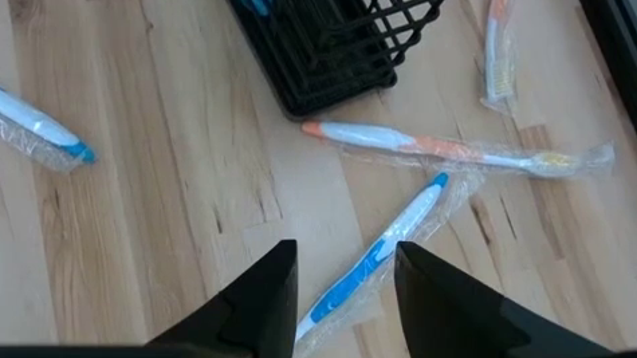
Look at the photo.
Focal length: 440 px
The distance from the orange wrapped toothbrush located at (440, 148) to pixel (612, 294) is 0.149m.
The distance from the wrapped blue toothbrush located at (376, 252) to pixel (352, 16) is 0.153m.
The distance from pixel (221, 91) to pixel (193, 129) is 0.030m.
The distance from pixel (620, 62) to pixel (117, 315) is 0.381m.
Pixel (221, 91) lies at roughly 0.270m from the camera.
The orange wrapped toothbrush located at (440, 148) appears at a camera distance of 0.281m.
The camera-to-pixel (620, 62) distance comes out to 0.326m.
